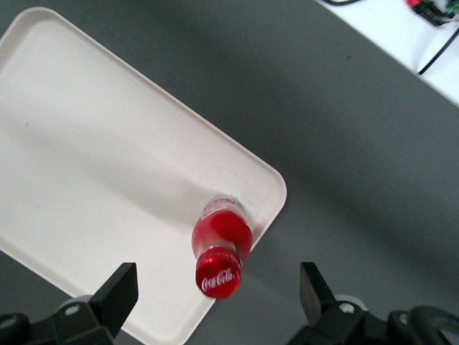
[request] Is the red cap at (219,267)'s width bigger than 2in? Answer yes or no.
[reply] no
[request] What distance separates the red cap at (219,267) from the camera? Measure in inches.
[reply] about 6.6in
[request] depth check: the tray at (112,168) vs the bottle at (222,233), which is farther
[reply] the tray
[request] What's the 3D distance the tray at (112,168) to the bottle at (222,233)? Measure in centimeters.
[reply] about 19.3cm
